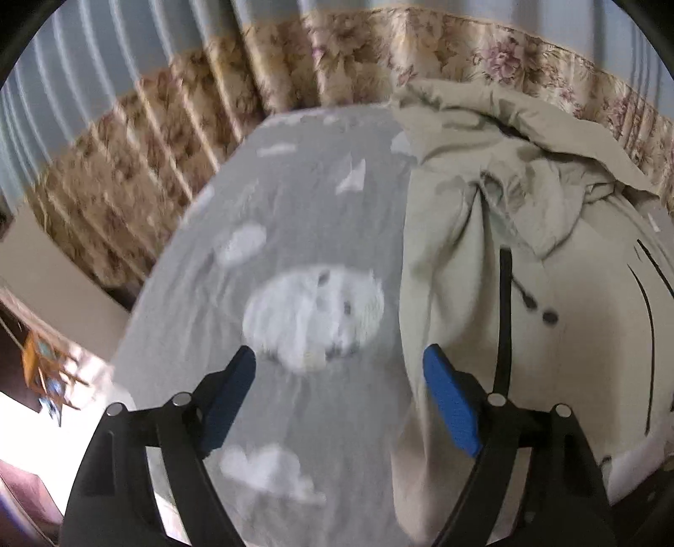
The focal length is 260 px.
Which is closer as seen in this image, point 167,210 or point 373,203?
point 373,203

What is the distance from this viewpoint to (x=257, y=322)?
0.693 feet

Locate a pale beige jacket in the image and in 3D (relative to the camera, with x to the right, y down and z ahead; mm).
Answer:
[548,261], at (195, -14, 180)

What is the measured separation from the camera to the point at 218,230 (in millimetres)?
293

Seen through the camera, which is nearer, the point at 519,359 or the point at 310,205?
the point at 519,359

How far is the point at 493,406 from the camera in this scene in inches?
2.49

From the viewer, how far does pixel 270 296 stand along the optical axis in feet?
0.74

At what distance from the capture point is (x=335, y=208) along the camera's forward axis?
11.00 inches

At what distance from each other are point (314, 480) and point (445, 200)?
26.7 centimetres

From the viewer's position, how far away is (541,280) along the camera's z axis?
17.5 cm

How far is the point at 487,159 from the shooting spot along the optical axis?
0.756ft

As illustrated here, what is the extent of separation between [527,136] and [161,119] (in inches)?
32.99

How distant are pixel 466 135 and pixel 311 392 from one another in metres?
0.32

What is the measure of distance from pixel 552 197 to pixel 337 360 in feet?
0.92

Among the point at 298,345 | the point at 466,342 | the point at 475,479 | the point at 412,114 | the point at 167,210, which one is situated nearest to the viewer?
the point at 475,479

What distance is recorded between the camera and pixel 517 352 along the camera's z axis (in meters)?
0.14

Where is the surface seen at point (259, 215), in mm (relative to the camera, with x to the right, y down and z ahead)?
(-93, -73, 295)

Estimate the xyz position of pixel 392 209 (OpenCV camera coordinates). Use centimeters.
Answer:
(5.9, -7.2, 26.7)
